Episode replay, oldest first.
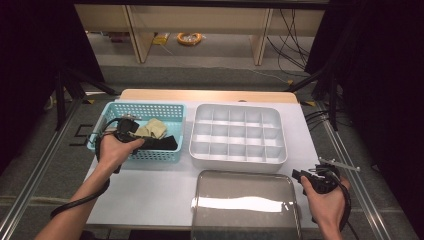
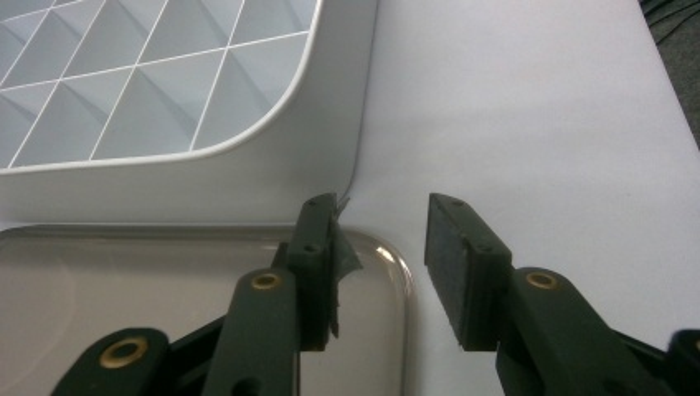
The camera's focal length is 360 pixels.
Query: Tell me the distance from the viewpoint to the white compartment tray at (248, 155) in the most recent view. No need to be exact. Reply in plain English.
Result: Seen from the camera, the white compartment tray at (248, 155) in the most recent view lies at a depth of 5 inches.
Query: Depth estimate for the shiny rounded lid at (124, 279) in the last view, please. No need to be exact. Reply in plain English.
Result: The shiny rounded lid at (124, 279) in the last view has a depth from the camera of 8 inches.
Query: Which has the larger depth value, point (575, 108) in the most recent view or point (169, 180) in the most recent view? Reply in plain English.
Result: Between point (575, 108) in the most recent view and point (169, 180) in the most recent view, the greater distance from the camera belongs to point (575, 108) in the most recent view.
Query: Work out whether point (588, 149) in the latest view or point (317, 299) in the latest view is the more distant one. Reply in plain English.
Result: Between point (588, 149) in the latest view and point (317, 299) in the latest view, the more distant from the lens is point (588, 149) in the latest view.
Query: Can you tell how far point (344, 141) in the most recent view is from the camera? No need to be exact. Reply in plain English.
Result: The depth of point (344, 141) in the most recent view is 7 inches.
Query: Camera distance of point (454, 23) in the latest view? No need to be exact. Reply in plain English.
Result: From where the picture was taken, point (454, 23) in the latest view is about 8 inches away.
